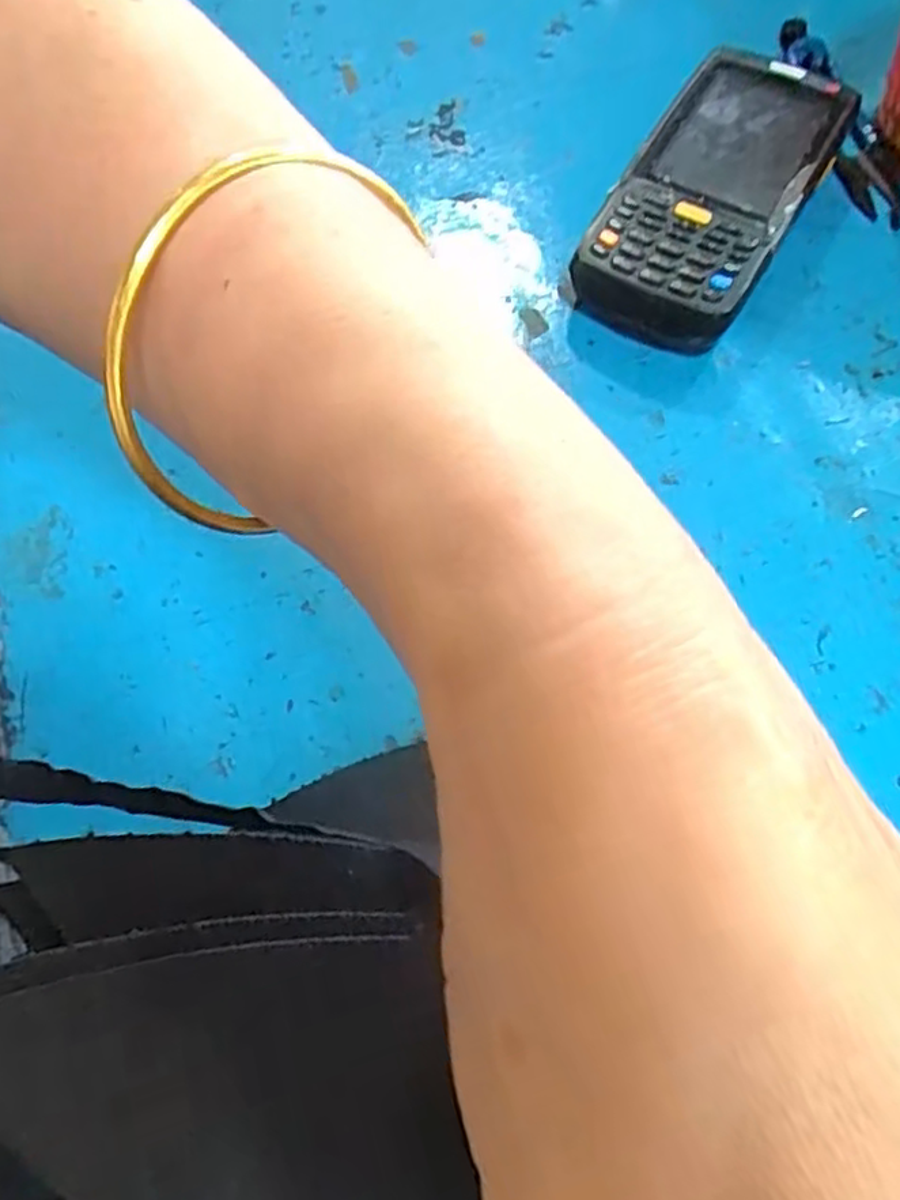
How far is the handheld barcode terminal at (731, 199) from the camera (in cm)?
34.8
